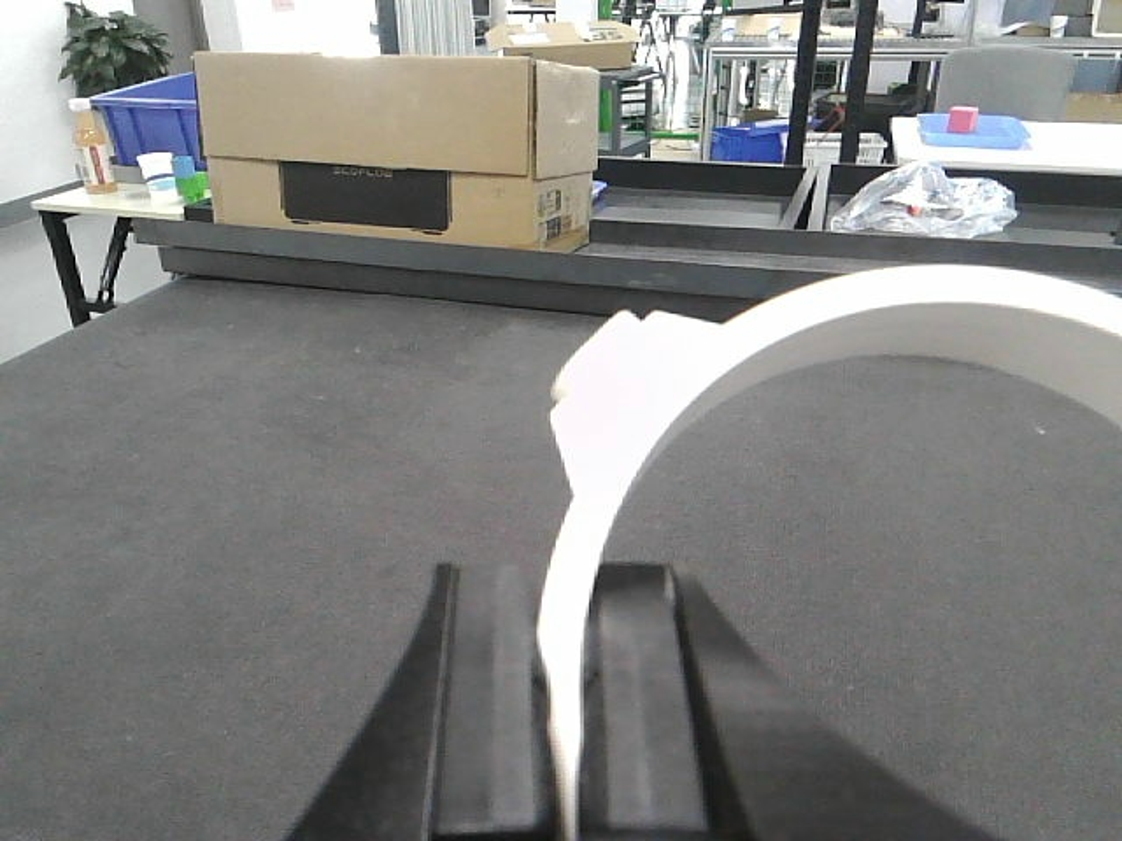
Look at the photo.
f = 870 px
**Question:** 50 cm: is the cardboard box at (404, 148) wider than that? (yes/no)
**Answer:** No

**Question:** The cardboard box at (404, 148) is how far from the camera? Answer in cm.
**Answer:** 107 cm

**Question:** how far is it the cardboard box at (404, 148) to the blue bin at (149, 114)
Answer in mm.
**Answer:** 1070 mm

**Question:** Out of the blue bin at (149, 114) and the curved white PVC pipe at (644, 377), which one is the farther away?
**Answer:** The blue bin

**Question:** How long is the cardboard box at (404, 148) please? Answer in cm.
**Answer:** 52 cm

